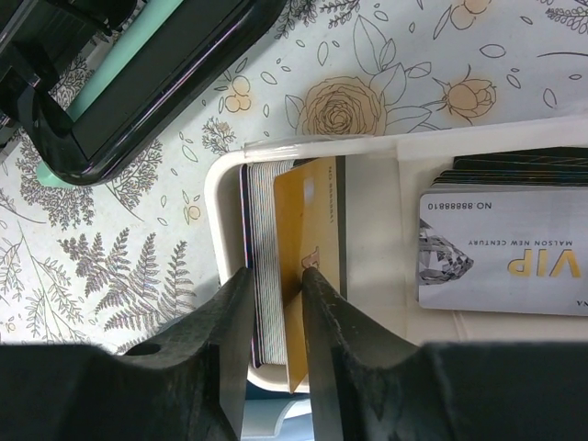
The TCP must translate sideways to align with the silver VIP card located at x=539, y=252, by 11 cm to the right.
